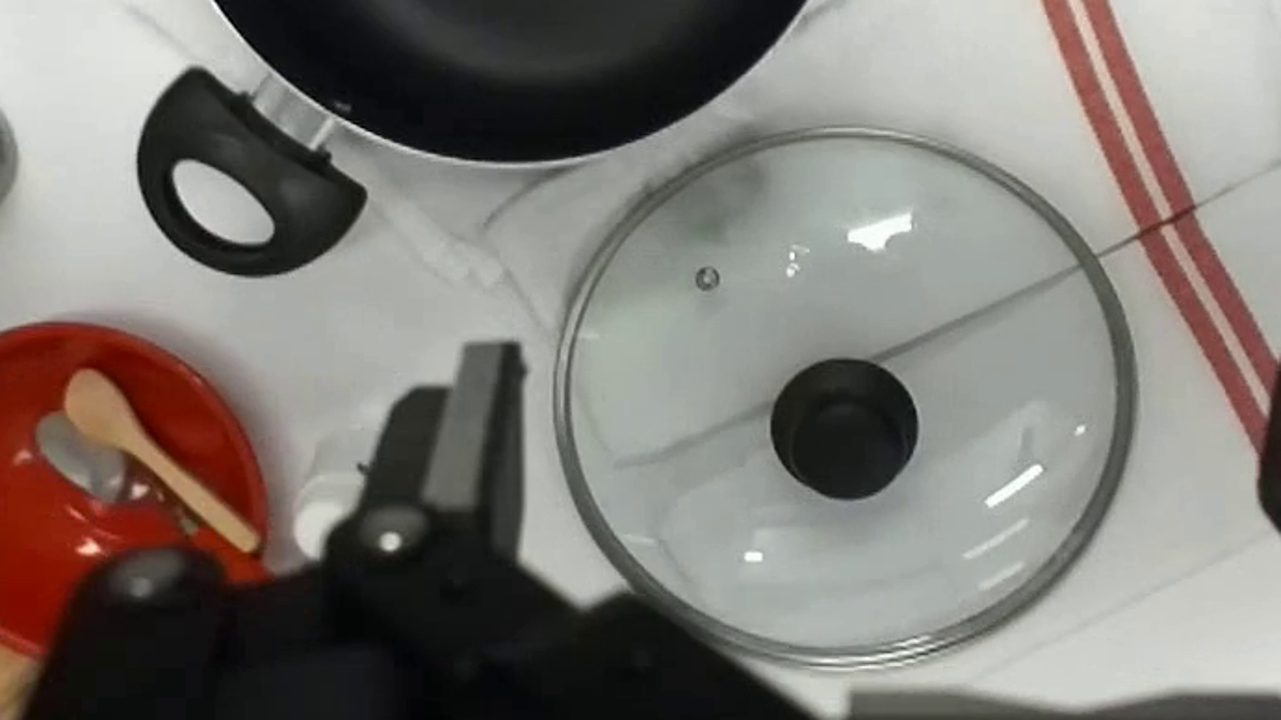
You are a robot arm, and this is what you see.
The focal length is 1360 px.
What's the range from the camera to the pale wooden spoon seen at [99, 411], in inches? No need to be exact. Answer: 24 in
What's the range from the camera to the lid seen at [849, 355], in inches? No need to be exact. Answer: 23 in
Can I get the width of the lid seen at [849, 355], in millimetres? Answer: 248 mm
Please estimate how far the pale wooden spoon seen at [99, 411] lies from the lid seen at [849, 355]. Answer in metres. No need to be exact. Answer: 0.33 m
